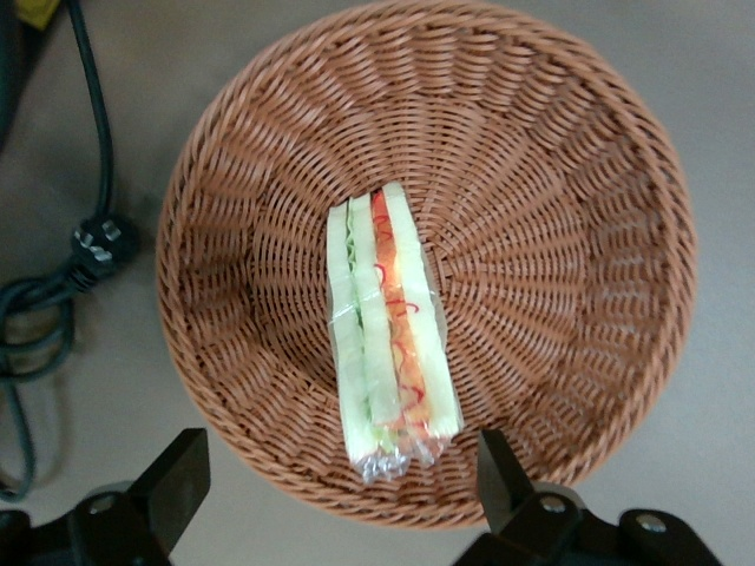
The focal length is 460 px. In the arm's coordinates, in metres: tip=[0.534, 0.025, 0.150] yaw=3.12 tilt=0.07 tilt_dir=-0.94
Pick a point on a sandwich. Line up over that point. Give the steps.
Sandwich: pixel (387, 335)
Spot straight below the gripper: (354, 404)
Error right in the image ≈ 0.013 m
Error up in the image ≈ 0.025 m
Image right, in the arm's axes = (cos(yaw), sin(yaw)) = (cos(3.12), sin(3.12)) = (-1.000, 0.022)
Image up, in the arm's axes = (-sin(yaw), cos(yaw)) = (-0.022, -1.000)
Move = error right * image right + error up * image up = 0.013 * (-1.000, 0.022) + 0.025 * (-0.022, -1.000) = (-0.014, -0.025) m
Target = tip + move = (0.534, 0.025) + (-0.014, -0.025) = (0.520, 0.000) m
Length of the move = sqrt((-0.014)^2 + (-0.025)^2) = 0.029 m
Lined up already (within 0.02 m)? 0.029 >= 0.02, so no
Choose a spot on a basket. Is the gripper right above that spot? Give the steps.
Basket: pixel (566, 178)
Spot straight below the gripper: (354, 404)
Error right in the image ≈ 0.123 m
Error up in the image ≈ 0.105 m
Image right, in the arm's axes = (cos(yaw), sin(yaw)) = (cos(3.12), sin(3.12)) = (-1.000, 0.022)
Image up, in the arm's axes = (-sin(yaw), cos(yaw)) = (-0.022, -1.000)
Move = error right * image right + error up * image up = 0.123 * (-1.000, 0.022) + 0.105 * (-0.022, -1.000) = (-0.125, -0.102) m
Target = tip + move = (0.534, 0.025) + (-0.125, -0.102) = (0.409, -0.077) m
Length of the move = sqrt((-0.125)^2 + (-0.102)^2) = 0.161 m
Lined up (within 0.02 m)? 0.161 >= 0.02, so no
